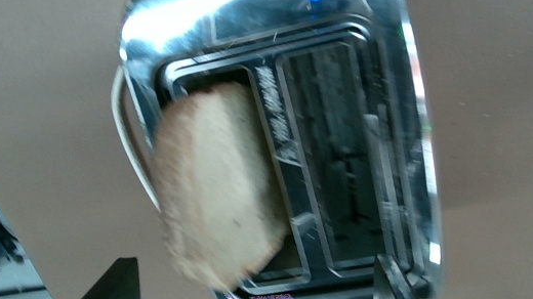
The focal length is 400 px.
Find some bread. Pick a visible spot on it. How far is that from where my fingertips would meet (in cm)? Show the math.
Where the fingertips would meet: at (259, 265), depth ~ 16.4 cm
Bread: at (222, 210), depth ~ 19.1 cm
Ahead = object depth - fingertip depth = 19.1 - 16.4 = 2.7 cm
Right of the fingertips ~ -1.9 cm
Down from the fingertips ~ -1.6 cm
Straight-line distance = sqrt(ahead**2 + right**2 + down**2) = sqrt(2.7**2 + (-1.9)**2 + (-1.6)**2) = 3.7 cm
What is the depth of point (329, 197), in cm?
22.6
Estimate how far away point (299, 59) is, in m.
0.20
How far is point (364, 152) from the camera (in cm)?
21.7
